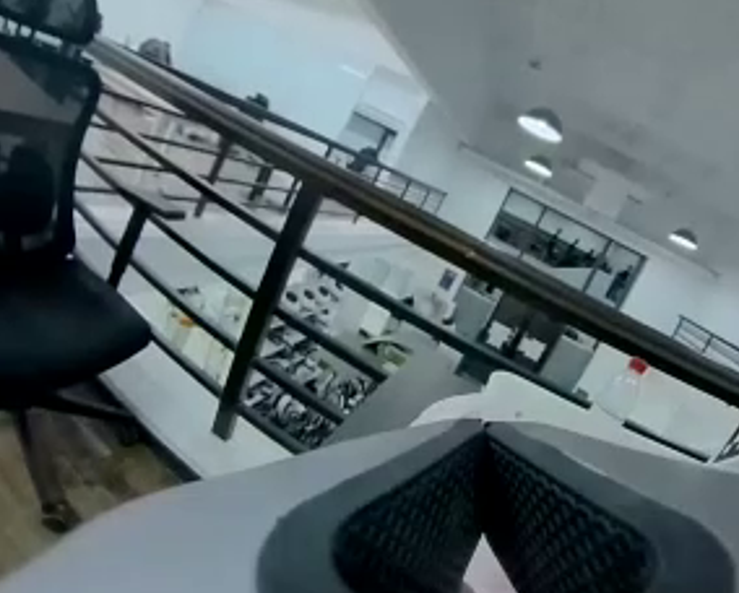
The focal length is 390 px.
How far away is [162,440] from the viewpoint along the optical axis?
3.837 ft

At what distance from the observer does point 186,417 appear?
4.251 feet

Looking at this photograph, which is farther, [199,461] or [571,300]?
[199,461]

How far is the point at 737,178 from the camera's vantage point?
11.639 ft

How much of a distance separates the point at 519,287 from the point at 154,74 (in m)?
1.33

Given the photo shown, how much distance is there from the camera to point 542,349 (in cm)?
835.2

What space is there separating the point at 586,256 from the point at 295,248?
22.783 ft

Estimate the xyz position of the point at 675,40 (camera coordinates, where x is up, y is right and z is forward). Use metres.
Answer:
(2.367, 2.745, 2.425)

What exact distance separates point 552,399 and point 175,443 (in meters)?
1.19

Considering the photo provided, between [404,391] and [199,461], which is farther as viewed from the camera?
[199,461]

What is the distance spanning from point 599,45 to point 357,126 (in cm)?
342.9

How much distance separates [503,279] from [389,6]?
3223 millimetres

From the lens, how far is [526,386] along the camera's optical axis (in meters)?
0.34

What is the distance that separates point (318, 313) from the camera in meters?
5.44

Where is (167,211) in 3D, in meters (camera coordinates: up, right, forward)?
(0.197, -0.517, 0.985)

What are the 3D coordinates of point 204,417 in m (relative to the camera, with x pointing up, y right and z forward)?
(-0.403, -0.552, 1.331)

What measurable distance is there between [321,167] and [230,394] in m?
0.74

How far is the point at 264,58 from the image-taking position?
214.06 inches

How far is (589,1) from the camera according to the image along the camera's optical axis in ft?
8.83

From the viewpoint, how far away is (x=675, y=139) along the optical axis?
12.438ft
